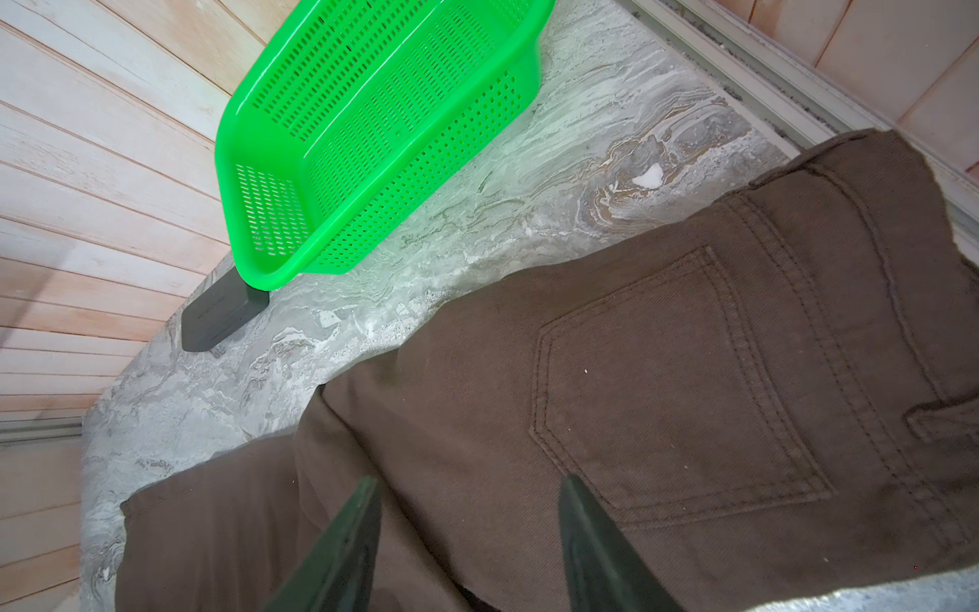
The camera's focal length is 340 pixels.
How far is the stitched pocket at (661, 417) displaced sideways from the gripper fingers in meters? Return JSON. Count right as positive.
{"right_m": 0.110}
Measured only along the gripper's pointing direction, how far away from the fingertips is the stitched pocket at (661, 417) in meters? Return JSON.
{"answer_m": 0.079}
